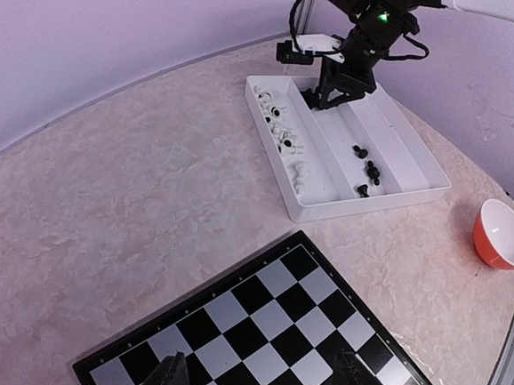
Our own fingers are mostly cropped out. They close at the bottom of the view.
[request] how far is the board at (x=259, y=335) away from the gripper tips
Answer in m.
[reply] 0.197 meters
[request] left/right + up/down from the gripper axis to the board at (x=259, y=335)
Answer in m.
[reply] right by 0.003 meters / down by 0.139 meters
